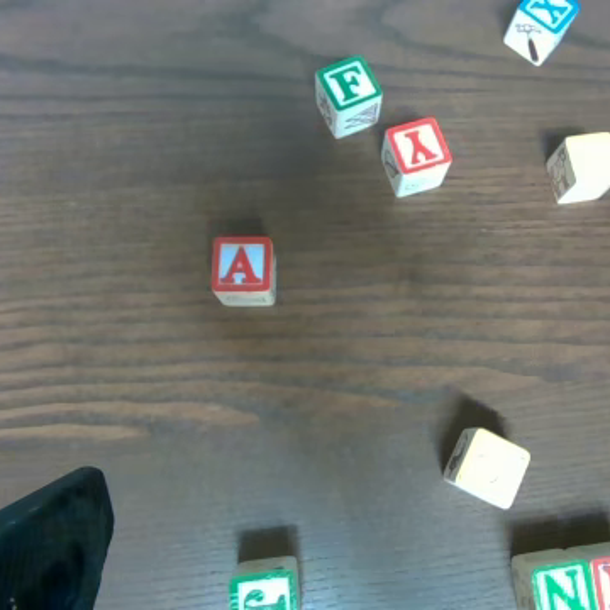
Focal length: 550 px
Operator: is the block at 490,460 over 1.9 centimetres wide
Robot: Yes
